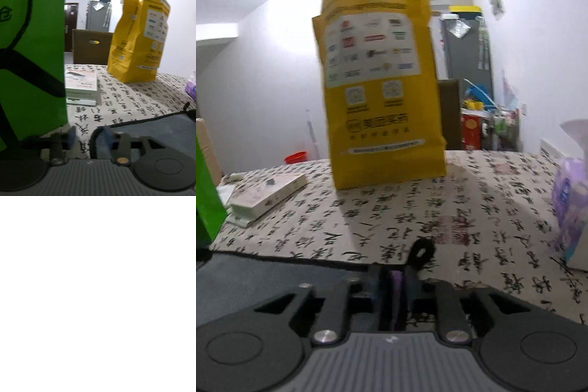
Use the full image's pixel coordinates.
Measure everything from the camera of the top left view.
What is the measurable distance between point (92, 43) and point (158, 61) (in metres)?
0.74

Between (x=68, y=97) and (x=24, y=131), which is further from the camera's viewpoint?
(x=68, y=97)

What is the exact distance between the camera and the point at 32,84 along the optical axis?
0.374 feet

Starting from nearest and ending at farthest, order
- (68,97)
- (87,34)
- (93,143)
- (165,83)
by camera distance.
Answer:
1. (93,143)
2. (68,97)
3. (165,83)
4. (87,34)

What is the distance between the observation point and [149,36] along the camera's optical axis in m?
0.27

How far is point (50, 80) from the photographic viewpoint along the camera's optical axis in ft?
0.42

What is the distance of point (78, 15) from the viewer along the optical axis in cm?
338.8

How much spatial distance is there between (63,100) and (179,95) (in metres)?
0.41

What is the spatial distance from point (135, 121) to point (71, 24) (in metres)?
4.50

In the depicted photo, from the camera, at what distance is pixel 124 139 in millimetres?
87

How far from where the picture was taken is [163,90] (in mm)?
362

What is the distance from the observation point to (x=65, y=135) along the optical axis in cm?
9.3

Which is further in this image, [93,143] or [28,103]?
[93,143]

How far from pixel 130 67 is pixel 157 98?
0.12m

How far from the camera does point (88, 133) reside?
0.575 ft

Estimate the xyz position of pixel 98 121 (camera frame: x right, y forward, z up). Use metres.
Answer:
(0.001, 0.201, -0.042)

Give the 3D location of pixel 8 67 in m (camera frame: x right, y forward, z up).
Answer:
(-0.089, 0.083, 0.031)
